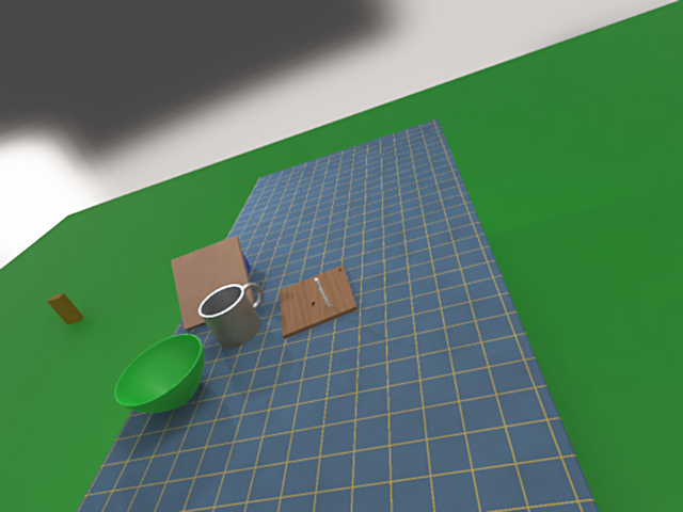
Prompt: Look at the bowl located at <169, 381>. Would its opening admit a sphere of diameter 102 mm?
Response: Yep

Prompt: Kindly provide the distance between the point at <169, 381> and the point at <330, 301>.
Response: 327 mm

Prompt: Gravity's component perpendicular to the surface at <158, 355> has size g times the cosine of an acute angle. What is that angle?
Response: 66 deg

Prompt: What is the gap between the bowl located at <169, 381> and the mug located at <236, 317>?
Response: 37 mm

